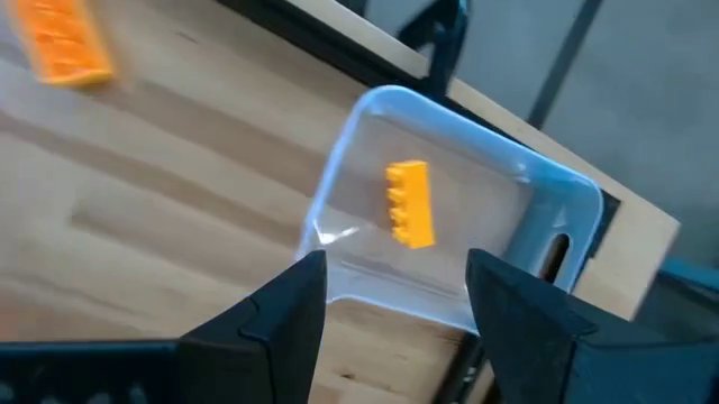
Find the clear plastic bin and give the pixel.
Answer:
(563, 184)

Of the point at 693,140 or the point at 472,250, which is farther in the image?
the point at 693,140

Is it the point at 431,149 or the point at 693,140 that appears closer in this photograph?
the point at 431,149

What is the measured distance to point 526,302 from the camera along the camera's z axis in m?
0.07

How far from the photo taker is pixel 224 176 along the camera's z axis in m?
0.27

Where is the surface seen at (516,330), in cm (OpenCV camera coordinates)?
(3.2, 2.7, 7.7)

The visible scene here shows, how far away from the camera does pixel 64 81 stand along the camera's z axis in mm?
220

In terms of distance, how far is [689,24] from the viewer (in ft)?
4.45

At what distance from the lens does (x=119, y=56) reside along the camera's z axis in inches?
9.49

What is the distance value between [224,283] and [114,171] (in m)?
0.11

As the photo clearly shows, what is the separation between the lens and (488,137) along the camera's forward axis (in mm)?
246

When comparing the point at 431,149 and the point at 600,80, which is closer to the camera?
the point at 431,149

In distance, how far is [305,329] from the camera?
8.1 centimetres

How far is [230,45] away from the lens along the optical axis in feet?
0.84

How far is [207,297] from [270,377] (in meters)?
0.24

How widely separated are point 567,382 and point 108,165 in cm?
28.9

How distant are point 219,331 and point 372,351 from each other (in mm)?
286

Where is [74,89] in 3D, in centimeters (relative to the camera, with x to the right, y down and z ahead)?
(-19.2, -7.6, 23.8)
